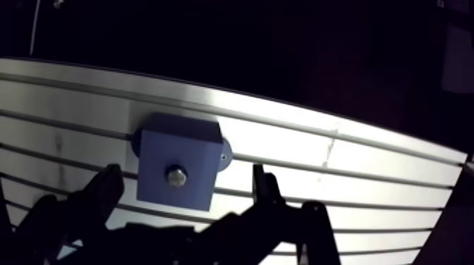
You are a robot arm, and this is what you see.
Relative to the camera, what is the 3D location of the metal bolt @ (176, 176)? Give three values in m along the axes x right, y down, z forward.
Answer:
(-0.052, 0.033, 0.240)
